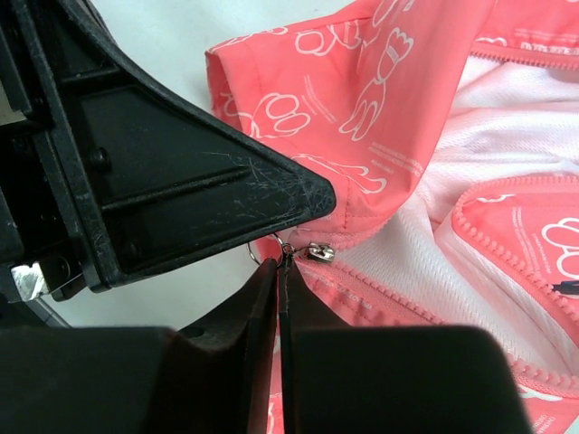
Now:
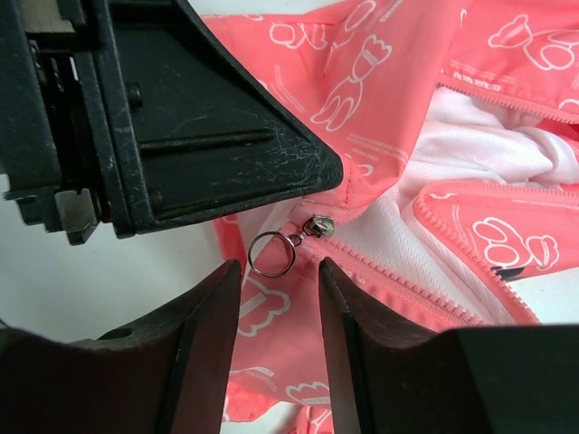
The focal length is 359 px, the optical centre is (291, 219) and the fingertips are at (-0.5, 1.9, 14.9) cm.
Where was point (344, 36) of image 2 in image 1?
[372, 32]
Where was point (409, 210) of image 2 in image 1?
[447, 221]
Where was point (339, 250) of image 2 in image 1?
[346, 274]
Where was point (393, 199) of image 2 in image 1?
[420, 211]
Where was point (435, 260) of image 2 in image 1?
[471, 281]
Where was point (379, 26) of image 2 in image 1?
[403, 17]
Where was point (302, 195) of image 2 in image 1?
[293, 226]
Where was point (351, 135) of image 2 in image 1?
[373, 144]
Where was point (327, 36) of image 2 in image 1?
[361, 32]
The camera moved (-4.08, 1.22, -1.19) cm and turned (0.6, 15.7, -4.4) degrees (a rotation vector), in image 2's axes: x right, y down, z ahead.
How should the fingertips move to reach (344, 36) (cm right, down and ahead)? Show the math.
Same point in image 1: (372, 32)
Lens distortion: small
Without the rotation = (372, 32) rotated by (-0.6, -15.7, 4.4) degrees = (286, 45)
Disparity in x = 286 - 344 = -58 px
Pixels from centre = 286 - 291 = -5 px
Depth = (focal length × move right - pixels from centre × move ahead) / disparity = (359 × (-4.08) - (-5) × (-1.19)) / (-58) = (-1464.72 - 5.95) / (-58) = -1470.67 / (-58) = 25.4 cm
Right of the camera = (x - centre x) × depth / focal length = (344 - 291) × 25.4 / 359 = 3.7 cm
Down from the camera = (y - centre y) × depth / focal length = (36 - 219) × 25.4 / 359 = -12.9 cm
Offset = (right, down, depth) - fingertips = (3.7, -12.9, 25.4) - (-0.5, 1.9, 14.9) = (4.2, -14.8, 10.5) cm
Between the fingers? no
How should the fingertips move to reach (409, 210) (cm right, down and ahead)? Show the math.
Same point in image 1: (447, 221)
Lens distortion: small
Without the rotation = (447, 221) rotated by (-0.6, -15.7, 4.4) degrees = (340, 232)
Disparity in x = 340 - 409 = -69 px
Pixels from centre = 340 - 291 = 49 px
Depth = (focal length × move right - pixels from centre × move ahead) / disparity = (359 × (-4.08) - 49 × (-1.19)) / (-69) = (-1464.72 - (-58.31)) / (-69) = -1406.41 / (-69) = 20.4 cm
Right of the camera = (x - centre x) × depth / focal length = (409 - 291) × 20.4 / 359 = 6.7 cm
Down from the camera = (y - centre y) × depth / focal length = (210 - 219) × 20.4 / 359 = -0.5 cm
Offset = (right, down, depth) - fingertips = (6.7, -0.5, 20.4) - (-0.5, 1.9, 14.9) = (7.2, -2.4, 5.5) cm
Between the fingers? no
